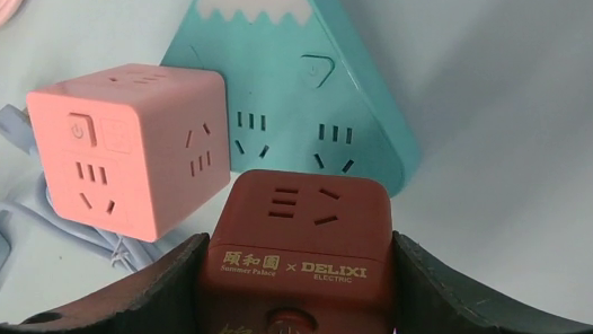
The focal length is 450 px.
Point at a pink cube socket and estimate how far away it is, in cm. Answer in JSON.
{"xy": [127, 150], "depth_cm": 16.8}
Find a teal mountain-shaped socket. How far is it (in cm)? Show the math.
Location: (297, 86)
Edges: (228, 108), (357, 34)
Span in the image = sqrt((357 - 228)^2 + (108 - 34)^2) = 149 px
Actual span ≈ 7.0 cm
Distance = focal length * actual span / span in the image = 450 * 7.0 / 149 = 21.1 cm
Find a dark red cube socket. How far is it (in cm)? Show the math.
Location: (297, 290)
Edges: (200, 282), (392, 297)
Span in the image = sqrt((392 - 200)^2 + (297 - 282)^2) = 193 px
Actual span ≈ 5.1 cm
Distance = focal length * actual span / span in the image = 450 * 5.1 / 193 = 11.9 cm
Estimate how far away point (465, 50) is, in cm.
20.7
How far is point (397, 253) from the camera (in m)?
0.126
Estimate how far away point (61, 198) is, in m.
0.195
